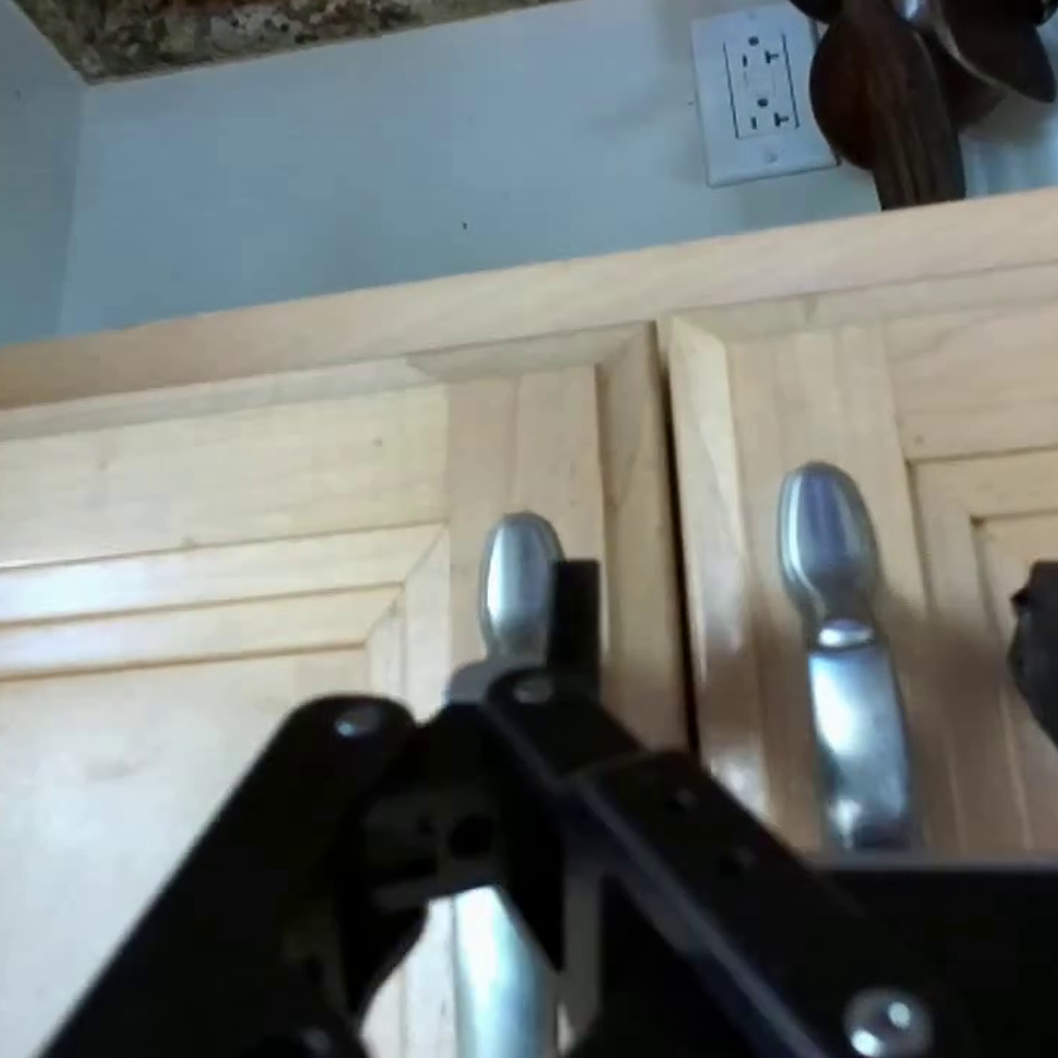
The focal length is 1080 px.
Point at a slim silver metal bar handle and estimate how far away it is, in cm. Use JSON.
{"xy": [857, 735], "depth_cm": 14.8}
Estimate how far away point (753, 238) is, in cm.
22.3
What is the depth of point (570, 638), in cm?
13.6
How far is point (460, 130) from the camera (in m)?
0.63
